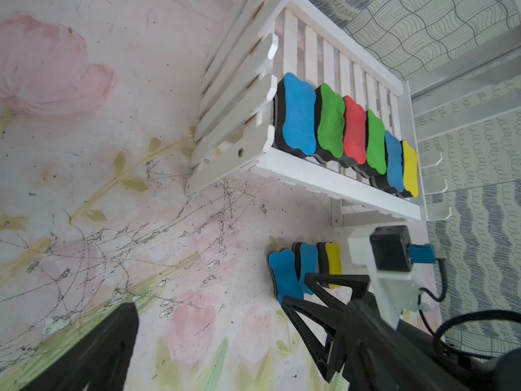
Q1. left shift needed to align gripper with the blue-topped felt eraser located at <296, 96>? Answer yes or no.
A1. No.

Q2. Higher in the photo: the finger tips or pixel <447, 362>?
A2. The finger tips.

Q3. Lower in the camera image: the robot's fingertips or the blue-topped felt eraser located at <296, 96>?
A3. The robot's fingertips.

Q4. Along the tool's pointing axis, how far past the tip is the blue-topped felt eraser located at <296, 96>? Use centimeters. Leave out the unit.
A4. 14.8

